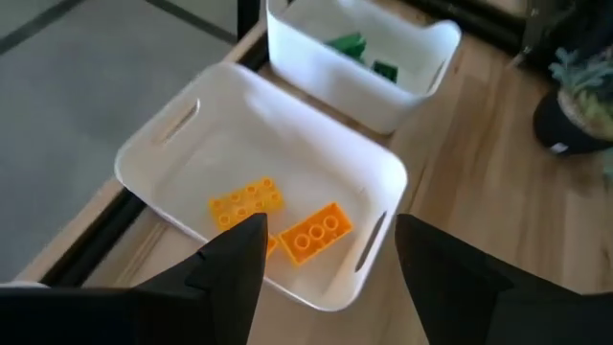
Question: Coming at the potted green plant from the side nearest the gripper: is that from the left or right in the image?
Answer: left

Question: From the camera's view, which of the two is not the leftmost: the potted green plant or the orange-yellow block at (x=320, y=230)?
Answer: the potted green plant

